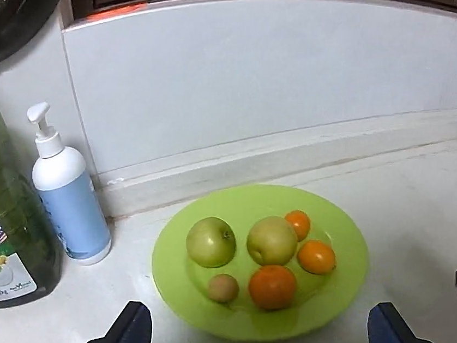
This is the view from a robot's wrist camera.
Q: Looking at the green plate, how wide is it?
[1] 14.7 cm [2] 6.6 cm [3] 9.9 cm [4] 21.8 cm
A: 4
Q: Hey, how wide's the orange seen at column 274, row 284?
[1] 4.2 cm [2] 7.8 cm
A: 1
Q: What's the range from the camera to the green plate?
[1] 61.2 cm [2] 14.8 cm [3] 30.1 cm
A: 3
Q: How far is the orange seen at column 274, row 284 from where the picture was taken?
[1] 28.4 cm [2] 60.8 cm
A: 1
